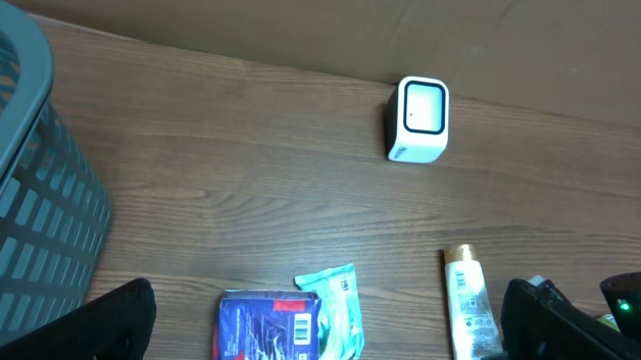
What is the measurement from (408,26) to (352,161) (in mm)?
231

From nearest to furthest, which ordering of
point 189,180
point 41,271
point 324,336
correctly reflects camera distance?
1. point 41,271
2. point 324,336
3. point 189,180

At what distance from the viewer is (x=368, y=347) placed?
45.3cm

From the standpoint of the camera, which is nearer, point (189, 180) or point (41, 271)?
point (41, 271)

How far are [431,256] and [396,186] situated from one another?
0.125 metres

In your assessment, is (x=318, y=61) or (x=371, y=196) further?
(x=318, y=61)

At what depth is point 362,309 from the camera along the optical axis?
470mm

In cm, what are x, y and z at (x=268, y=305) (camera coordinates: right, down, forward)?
(-6.3, 15.3, 40.2)

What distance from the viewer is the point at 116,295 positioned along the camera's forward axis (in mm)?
80

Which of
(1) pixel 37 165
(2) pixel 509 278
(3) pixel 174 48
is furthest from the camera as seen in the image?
(3) pixel 174 48

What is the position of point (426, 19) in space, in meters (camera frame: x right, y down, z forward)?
(0.163, -0.247, 0.506)

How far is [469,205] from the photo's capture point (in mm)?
570

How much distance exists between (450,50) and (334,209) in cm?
33.5

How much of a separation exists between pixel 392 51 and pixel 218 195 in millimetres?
374

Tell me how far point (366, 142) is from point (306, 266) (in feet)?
0.779

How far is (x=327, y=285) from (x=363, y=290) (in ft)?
0.200

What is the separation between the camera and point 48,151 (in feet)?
0.876

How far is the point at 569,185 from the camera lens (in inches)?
24.89

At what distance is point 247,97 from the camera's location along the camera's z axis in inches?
22.21

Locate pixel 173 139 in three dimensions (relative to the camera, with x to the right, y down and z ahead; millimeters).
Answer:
(-227, -63, 511)

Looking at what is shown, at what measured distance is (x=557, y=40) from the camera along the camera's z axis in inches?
20.59

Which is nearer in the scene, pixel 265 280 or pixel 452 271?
pixel 265 280

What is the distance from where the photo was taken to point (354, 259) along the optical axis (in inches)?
19.51
